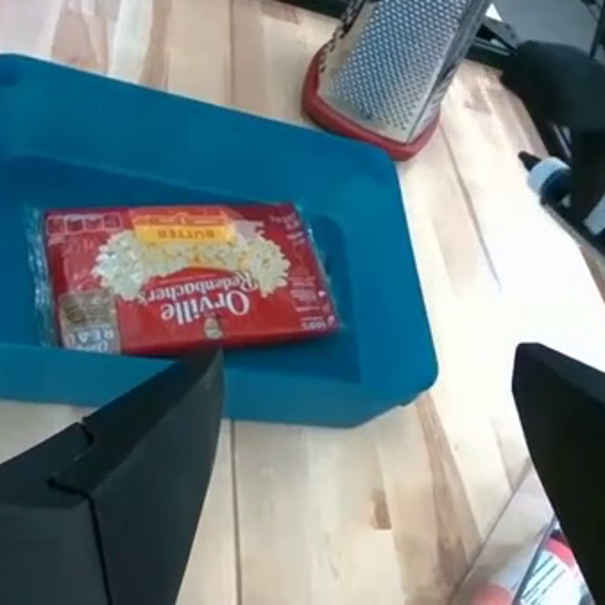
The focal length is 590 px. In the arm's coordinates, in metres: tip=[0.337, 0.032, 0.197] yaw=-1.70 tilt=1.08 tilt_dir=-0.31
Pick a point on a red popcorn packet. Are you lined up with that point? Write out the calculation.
Red popcorn packet: at (165, 280)
Where the gripper would land if lowered straight down: (205, 601)
Gap right in the picture ≈ -0.048 m
Gap up in the picture ≈ 0.157 m
Picture right, in the arm's axes = (cos(yaw), sin(yaw)) = (cos(-1.70), sin(-1.70)) = (-0.129, -0.992)
Picture up, in the arm's axes = (-sin(yaw), cos(yaw)) = (0.992, -0.129)
Move = gap right × picture right + gap up × picture up = -0.048 × (-0.129, -0.992) + 0.157 × (0.992, -0.129) = (0.162, 0.027) m
New position = tip + move = (0.337, 0.032) + (0.162, 0.027) = (0.499, 0.059) m
Distance to move = √(0.162² + 0.027²) = 0.164 m
Lined up (within 0.02 m)? 0.164 ≥ 0.02, so no
